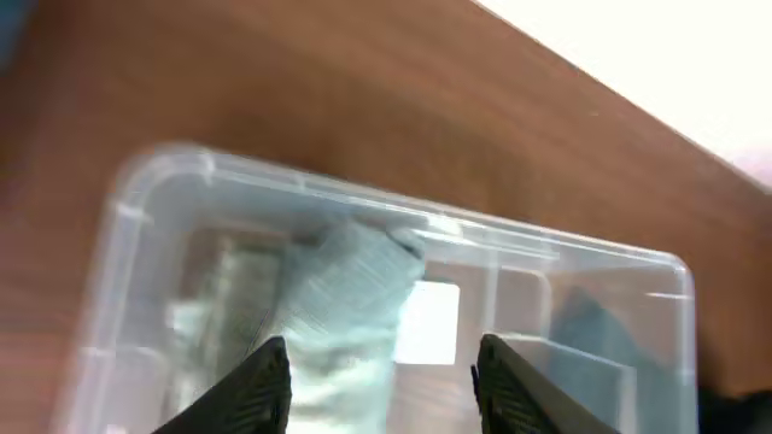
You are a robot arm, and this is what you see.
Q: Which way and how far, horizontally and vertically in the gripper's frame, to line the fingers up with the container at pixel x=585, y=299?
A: Right by 20.3 centimeters, then down by 17.9 centimeters.
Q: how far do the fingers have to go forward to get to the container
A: Approximately 25.2 centimeters.
